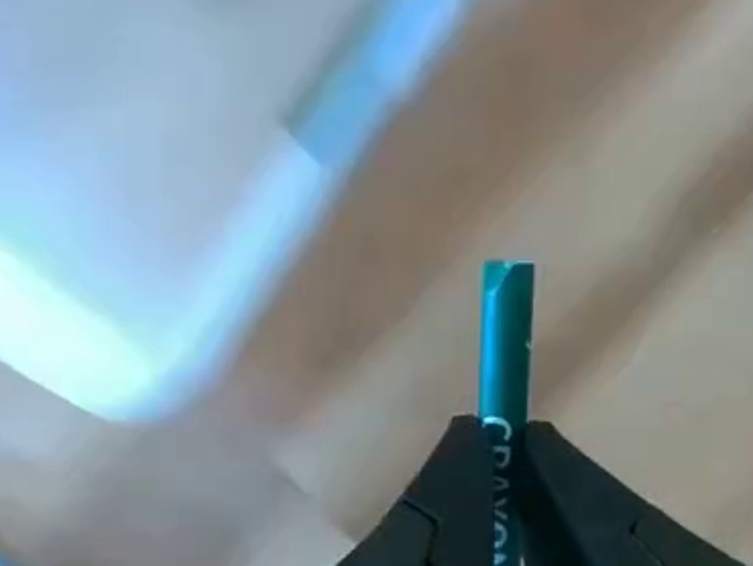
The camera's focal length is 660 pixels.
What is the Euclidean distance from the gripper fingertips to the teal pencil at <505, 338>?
0.9 inches.
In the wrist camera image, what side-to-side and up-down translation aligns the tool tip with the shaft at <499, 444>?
Left: 0.2 inches, up: 0.3 inches.
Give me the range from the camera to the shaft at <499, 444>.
3.8 inches.
